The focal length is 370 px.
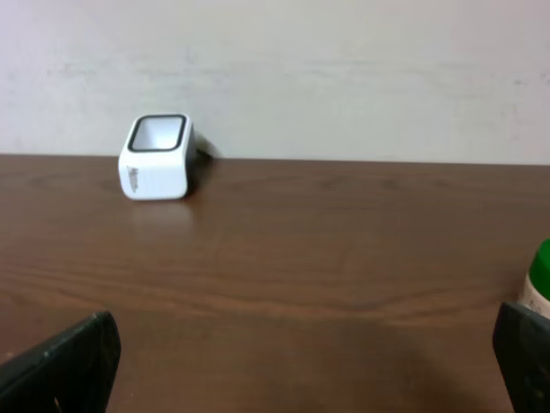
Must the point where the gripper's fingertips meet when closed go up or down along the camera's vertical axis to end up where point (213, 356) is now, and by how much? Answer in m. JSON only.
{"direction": "down", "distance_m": 0.082}

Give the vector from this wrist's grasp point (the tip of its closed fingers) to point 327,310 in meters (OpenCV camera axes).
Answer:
(0.040, 0.058, 0.233)

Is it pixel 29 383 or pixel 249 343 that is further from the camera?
pixel 249 343

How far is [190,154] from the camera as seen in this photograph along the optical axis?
0.542m

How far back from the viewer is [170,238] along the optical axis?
1.447ft

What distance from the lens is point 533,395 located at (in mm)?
78

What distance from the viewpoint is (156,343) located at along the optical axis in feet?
1.012

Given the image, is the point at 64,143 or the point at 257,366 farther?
the point at 64,143

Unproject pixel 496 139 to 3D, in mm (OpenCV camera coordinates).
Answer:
(351, -106, 563)

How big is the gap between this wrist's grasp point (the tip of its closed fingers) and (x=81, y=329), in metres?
0.050

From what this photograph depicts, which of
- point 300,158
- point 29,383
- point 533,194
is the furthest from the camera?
point 300,158

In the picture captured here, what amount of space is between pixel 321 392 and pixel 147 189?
0.357 metres

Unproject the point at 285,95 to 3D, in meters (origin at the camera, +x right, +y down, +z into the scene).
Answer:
(0.018, -0.172, 0.578)

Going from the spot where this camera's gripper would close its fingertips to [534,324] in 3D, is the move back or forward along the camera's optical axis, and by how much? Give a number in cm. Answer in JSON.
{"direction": "back", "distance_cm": 1.9}

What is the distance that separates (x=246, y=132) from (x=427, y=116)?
0.289 metres

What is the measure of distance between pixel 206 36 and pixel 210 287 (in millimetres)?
380

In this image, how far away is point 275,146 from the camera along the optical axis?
2.036 ft

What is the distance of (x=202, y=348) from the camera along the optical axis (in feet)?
0.987

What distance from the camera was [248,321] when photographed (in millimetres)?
323

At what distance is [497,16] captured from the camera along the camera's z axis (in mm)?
485

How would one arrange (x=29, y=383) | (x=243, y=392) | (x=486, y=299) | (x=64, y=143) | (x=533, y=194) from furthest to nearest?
(x=64, y=143) > (x=533, y=194) > (x=486, y=299) > (x=243, y=392) > (x=29, y=383)

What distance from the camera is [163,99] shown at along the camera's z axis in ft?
1.995

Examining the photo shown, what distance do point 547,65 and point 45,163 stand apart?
2.639 feet

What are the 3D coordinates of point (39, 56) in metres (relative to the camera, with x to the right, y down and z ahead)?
(-0.369, -0.235, 0.604)

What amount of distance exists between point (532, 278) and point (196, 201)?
15.53 inches

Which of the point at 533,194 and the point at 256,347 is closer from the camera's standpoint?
the point at 256,347

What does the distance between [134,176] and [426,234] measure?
14.86 inches
